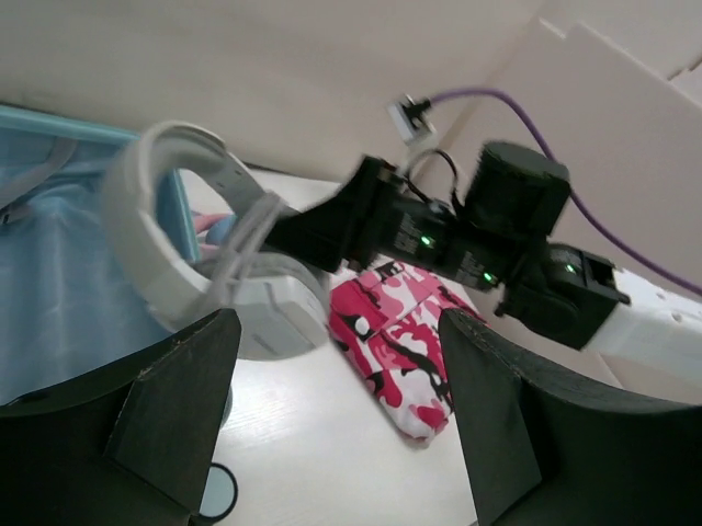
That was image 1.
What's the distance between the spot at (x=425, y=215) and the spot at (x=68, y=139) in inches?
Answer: 18.1
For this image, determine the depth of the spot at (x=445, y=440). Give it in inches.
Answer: 25.8
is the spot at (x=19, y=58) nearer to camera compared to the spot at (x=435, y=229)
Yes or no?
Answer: no
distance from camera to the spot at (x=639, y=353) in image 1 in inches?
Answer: 12.9
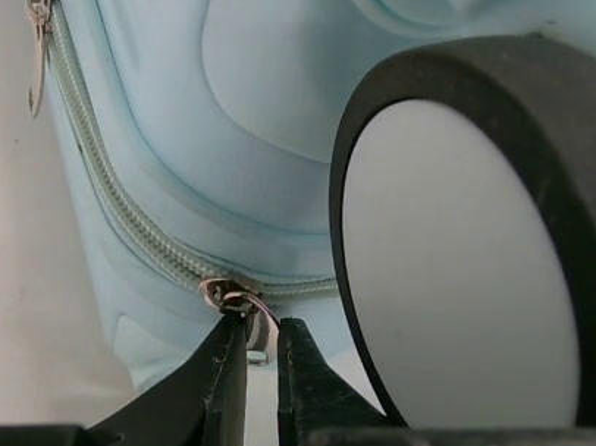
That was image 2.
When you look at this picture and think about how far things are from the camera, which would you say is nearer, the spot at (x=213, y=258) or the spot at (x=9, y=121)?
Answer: spot at (x=213, y=258)
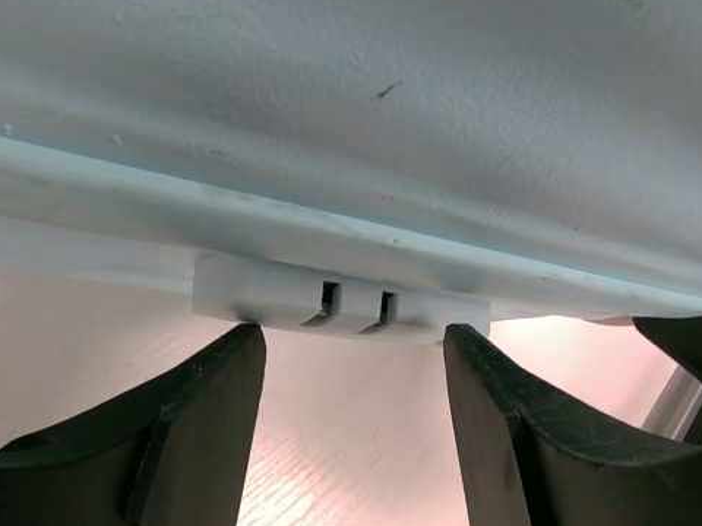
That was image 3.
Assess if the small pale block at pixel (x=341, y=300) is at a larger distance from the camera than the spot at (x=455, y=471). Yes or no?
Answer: no
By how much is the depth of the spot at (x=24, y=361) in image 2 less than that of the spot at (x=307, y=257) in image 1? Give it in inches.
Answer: 5.6
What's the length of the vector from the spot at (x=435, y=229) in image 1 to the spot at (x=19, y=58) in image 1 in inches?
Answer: 25.5
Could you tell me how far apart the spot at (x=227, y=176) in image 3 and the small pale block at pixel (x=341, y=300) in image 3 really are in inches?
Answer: 2.0
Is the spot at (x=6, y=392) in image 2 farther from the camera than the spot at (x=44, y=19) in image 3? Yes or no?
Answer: yes
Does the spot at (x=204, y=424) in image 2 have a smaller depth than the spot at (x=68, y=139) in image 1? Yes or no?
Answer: yes
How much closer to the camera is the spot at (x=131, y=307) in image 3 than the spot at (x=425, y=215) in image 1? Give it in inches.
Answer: 5.5
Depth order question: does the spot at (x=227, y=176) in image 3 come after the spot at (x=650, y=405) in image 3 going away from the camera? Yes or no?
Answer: no
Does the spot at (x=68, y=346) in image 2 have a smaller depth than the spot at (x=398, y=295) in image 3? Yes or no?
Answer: no
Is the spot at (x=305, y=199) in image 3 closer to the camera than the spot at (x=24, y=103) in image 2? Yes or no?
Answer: yes
